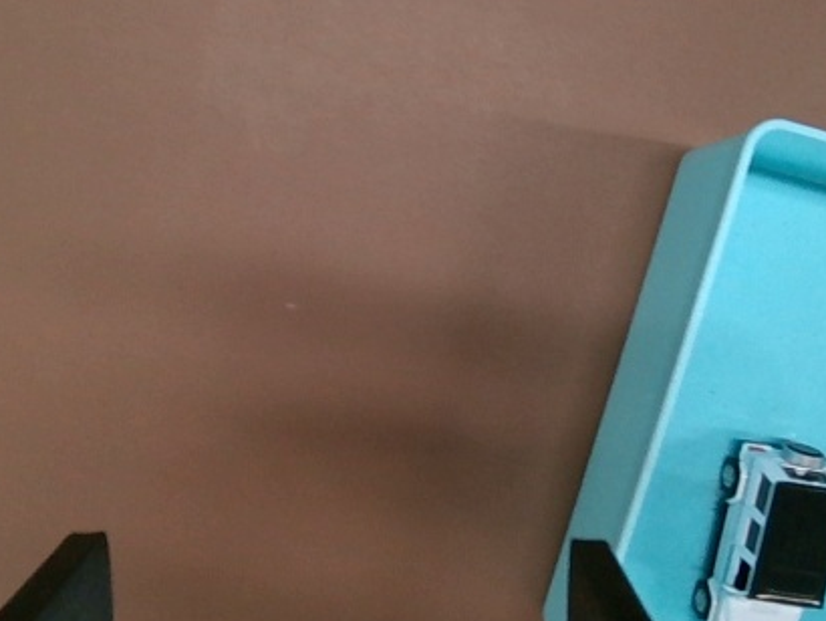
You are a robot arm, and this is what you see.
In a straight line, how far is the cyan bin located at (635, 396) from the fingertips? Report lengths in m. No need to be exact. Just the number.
0.28
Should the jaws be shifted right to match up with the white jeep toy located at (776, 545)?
Yep
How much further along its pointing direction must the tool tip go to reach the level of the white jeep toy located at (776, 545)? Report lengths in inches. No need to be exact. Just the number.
10
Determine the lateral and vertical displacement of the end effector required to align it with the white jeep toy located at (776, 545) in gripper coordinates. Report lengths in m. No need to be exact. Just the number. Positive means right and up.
[0.22, -0.12]
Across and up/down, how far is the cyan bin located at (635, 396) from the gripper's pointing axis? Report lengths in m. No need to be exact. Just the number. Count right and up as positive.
[0.14, -0.03]
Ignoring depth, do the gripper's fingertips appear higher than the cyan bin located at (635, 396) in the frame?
Nope
